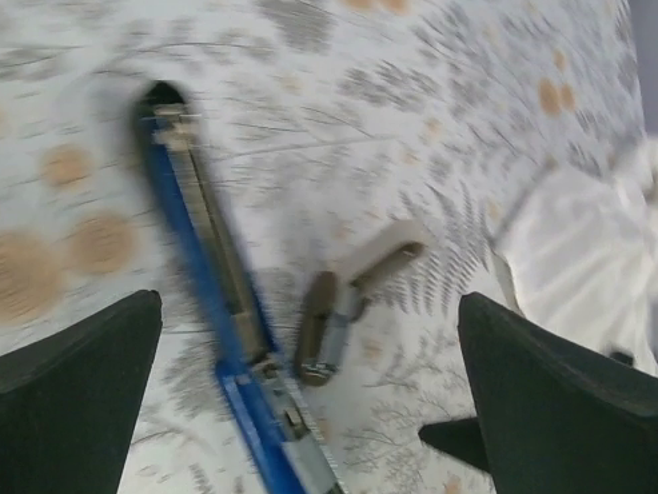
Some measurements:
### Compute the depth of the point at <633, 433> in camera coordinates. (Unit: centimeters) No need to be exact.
Maybe 7 centimeters.

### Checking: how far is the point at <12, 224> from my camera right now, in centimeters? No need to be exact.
Looks like 22 centimeters.

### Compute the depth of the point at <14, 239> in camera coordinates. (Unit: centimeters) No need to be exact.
It's 22 centimeters away.

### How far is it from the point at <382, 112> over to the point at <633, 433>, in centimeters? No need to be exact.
The distance is about 32 centimeters.

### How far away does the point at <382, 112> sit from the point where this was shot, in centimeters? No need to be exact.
That's 37 centimeters.

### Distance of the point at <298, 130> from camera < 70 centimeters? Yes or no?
yes

